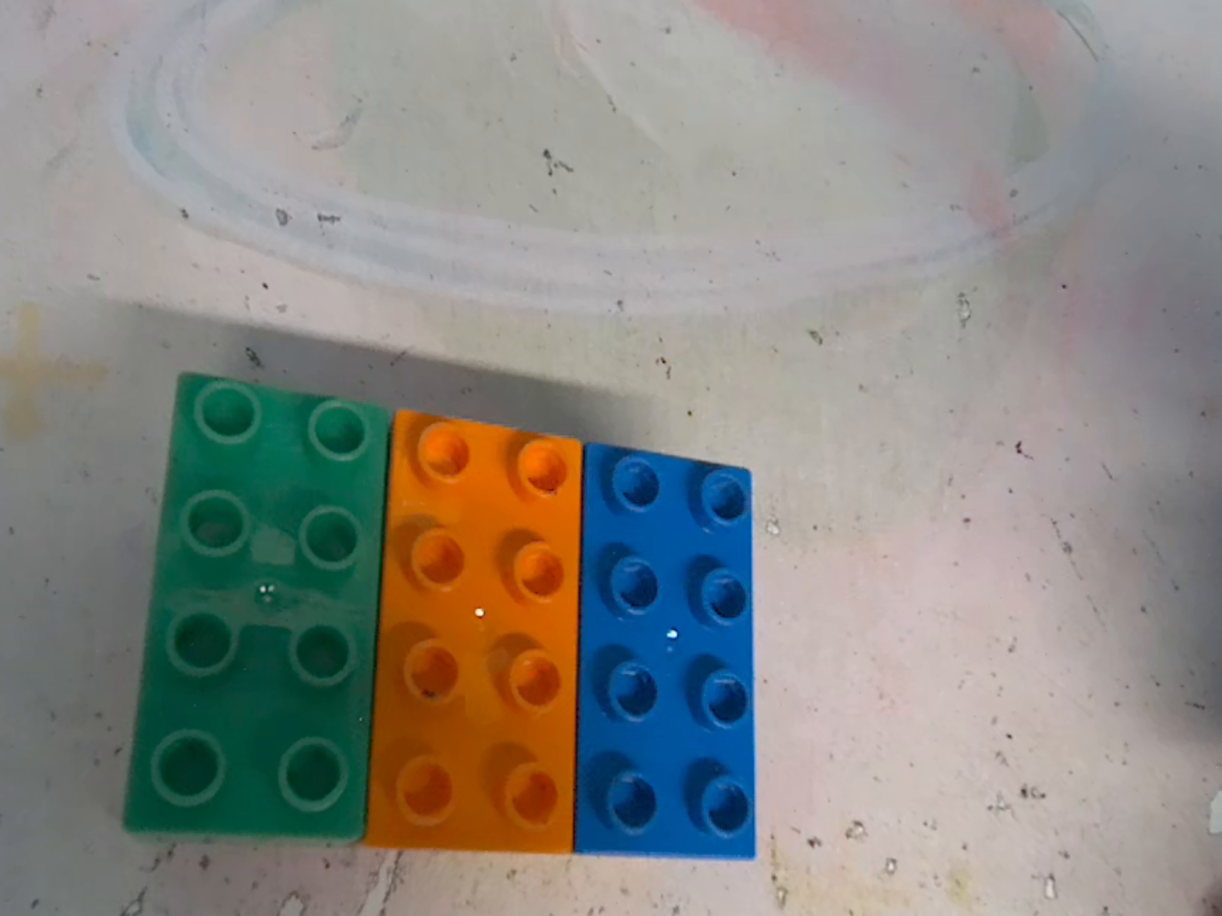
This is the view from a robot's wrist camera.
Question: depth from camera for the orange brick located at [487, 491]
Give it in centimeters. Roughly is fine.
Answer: 15 cm

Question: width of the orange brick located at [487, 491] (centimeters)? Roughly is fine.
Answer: 3 cm

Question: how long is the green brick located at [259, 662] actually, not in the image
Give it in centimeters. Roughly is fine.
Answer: 6 cm

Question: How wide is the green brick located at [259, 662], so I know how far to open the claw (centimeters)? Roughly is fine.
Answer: 3 cm

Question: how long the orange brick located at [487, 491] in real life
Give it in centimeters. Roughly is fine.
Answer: 6 cm

